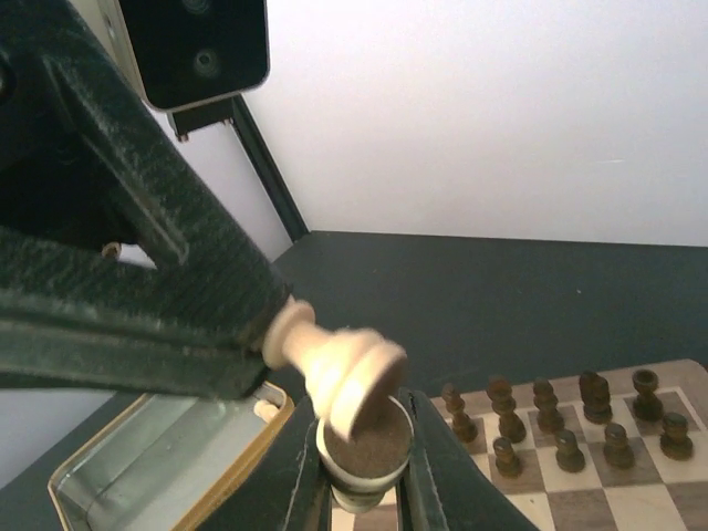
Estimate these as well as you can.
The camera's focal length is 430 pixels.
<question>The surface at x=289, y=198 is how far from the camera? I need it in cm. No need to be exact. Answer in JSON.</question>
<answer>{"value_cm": 85}</answer>
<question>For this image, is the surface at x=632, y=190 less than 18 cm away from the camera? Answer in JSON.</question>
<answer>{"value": false}</answer>
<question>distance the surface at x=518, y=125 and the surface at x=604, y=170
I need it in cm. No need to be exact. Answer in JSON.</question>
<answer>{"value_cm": 10}</answer>
